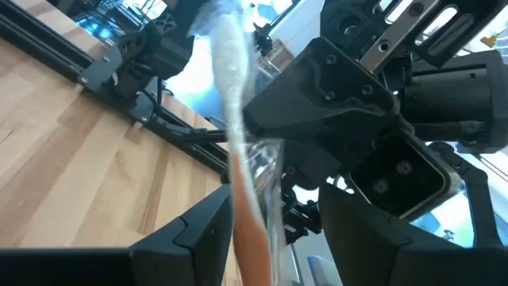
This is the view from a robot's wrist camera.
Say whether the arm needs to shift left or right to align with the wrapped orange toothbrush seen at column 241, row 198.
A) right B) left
B
